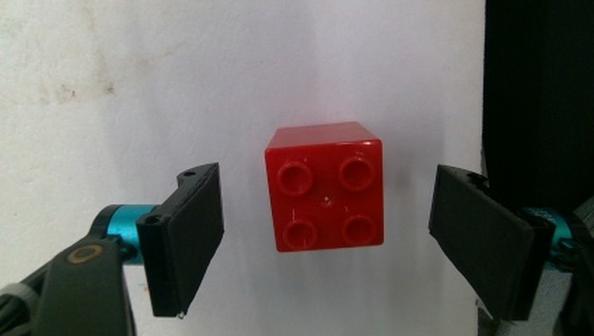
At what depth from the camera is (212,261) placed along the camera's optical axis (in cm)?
13.9

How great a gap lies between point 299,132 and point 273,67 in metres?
0.030

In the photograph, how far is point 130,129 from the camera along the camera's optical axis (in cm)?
12.7

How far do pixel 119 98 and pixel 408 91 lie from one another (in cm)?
11.6

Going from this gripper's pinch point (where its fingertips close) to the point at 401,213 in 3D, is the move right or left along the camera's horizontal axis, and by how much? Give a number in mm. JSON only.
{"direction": "right", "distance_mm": 35}

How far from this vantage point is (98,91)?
12.4cm

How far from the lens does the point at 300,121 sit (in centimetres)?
12.3

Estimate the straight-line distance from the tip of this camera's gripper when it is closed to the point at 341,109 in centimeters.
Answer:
3.2

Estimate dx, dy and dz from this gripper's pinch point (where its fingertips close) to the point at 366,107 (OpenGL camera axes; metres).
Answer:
(0.018, 0.032, -0.007)

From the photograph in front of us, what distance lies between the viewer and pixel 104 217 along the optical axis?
0.078m

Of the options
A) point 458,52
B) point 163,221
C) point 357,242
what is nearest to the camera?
point 163,221

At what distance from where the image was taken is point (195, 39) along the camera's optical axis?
4.61 inches

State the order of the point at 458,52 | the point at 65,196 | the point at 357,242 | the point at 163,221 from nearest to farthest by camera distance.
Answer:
the point at 163,221, the point at 357,242, the point at 458,52, the point at 65,196

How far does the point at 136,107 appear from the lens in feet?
0.410

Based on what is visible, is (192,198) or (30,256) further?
(30,256)

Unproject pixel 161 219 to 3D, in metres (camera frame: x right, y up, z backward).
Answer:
(-0.030, -0.011, -0.068)

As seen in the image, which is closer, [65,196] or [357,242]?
[357,242]

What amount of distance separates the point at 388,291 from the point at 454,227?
0.215ft

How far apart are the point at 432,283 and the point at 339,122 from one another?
85 mm

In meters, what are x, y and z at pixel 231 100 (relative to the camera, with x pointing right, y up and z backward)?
(-0.026, 0.027, -0.122)

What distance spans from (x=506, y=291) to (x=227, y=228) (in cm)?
10.4

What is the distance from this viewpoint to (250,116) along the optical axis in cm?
12.3

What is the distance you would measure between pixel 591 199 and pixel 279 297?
24.2cm

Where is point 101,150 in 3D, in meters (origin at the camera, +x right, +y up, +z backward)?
(-0.084, 0.008, -0.130)

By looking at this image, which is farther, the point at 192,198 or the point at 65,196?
the point at 65,196

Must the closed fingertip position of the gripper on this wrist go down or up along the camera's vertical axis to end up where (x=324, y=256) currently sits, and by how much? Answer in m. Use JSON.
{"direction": "down", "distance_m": 0.033}

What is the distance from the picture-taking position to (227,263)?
14.1cm
